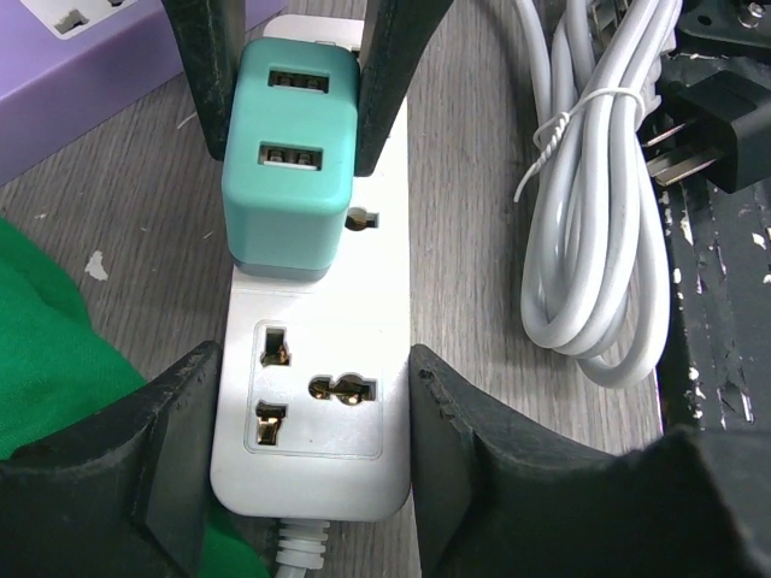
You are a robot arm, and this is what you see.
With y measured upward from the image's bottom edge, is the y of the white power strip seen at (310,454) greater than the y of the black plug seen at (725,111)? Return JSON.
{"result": "no"}
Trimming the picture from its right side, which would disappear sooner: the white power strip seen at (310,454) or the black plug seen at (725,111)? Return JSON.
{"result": "the black plug"}
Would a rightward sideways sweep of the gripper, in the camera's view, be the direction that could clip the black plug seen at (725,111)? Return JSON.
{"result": "yes"}
